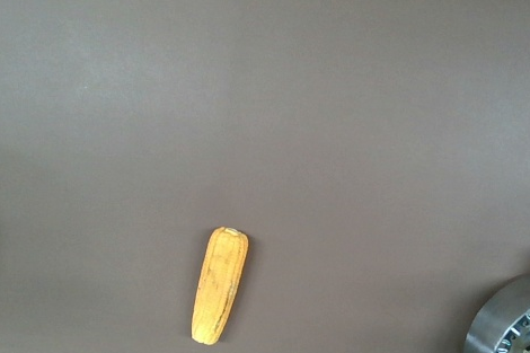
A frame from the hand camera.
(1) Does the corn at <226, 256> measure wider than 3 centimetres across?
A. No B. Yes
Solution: B. Yes
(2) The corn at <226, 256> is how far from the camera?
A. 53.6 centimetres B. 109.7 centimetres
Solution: A. 53.6 centimetres
